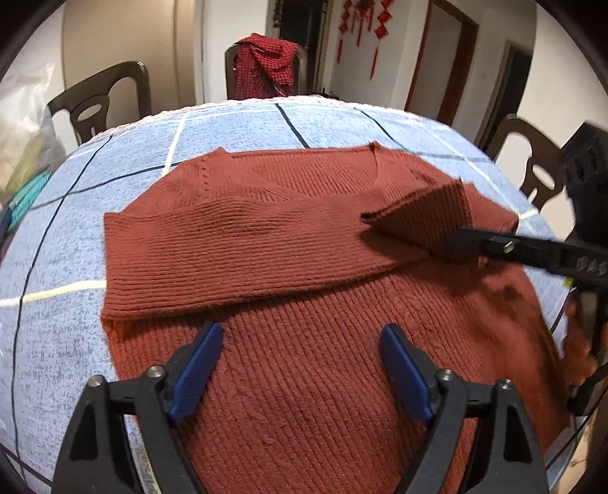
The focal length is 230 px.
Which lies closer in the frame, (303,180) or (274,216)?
(274,216)

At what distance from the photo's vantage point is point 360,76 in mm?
2046

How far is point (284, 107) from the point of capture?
0.342m

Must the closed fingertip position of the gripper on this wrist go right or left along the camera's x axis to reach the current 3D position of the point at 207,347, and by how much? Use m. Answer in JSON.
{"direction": "left", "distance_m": 0.039}

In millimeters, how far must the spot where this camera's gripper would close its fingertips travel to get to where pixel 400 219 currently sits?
91

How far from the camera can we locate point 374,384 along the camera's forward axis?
9.6 centimetres

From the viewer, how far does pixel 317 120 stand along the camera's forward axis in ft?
1.042

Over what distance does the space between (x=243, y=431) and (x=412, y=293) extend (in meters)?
0.123

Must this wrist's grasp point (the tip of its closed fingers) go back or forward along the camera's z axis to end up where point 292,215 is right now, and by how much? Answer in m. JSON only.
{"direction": "forward", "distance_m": 0.037}

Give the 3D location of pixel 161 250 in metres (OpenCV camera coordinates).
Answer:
(-0.090, -0.007, 0.132)

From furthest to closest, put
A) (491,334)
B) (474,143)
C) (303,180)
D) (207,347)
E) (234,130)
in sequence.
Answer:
1. (474,143)
2. (234,130)
3. (303,180)
4. (491,334)
5. (207,347)

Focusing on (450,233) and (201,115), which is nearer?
(450,233)

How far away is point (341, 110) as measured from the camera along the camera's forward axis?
0.366 meters

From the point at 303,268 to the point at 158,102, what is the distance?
0.999 meters

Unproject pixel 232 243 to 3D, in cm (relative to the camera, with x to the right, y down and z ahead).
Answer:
(-4.3, -1.1, 14.3)

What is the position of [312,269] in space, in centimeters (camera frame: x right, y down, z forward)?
(0.7, 0.5, 13.7)

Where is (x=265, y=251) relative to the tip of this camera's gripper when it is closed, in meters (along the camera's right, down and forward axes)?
(-0.021, -0.040, 0.012)

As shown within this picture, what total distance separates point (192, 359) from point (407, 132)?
46.4 cm

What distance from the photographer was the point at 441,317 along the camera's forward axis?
0.405ft

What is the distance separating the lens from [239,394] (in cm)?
8.9

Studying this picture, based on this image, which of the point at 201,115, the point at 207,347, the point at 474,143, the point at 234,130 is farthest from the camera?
the point at 474,143

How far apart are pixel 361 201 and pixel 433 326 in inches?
4.54

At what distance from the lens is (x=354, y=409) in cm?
8.7

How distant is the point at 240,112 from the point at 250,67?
739 millimetres

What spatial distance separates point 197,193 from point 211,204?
37 millimetres

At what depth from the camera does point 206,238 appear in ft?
0.472

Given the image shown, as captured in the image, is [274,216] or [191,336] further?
[274,216]
